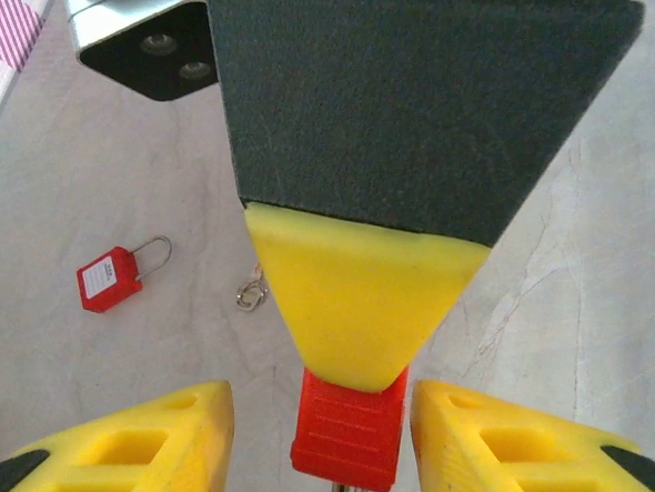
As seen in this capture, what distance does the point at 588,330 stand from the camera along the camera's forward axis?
0.848ft

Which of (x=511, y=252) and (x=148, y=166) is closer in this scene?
(x=511, y=252)

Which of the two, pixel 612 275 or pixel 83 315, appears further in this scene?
pixel 83 315

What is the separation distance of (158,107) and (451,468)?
446mm

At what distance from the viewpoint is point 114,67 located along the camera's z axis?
0.395ft

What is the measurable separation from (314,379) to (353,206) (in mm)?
42

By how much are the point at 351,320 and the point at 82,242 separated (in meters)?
0.41

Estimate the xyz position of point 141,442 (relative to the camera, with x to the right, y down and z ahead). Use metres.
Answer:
(-0.031, 0.032, 0.071)

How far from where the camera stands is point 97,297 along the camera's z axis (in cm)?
34.9

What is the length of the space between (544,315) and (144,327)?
0.960ft

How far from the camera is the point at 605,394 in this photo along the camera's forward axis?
24.6cm

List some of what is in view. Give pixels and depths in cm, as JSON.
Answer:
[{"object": "key", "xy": [251, 294], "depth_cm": 33.0}]

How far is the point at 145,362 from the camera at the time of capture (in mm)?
338

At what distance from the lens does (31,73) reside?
1.706 ft

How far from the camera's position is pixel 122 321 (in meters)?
0.36

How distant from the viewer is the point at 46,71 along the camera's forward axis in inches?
20.19

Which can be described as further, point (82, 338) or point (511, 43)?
point (82, 338)

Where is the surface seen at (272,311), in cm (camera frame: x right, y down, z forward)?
(-4.0, 4.8, 32.1)
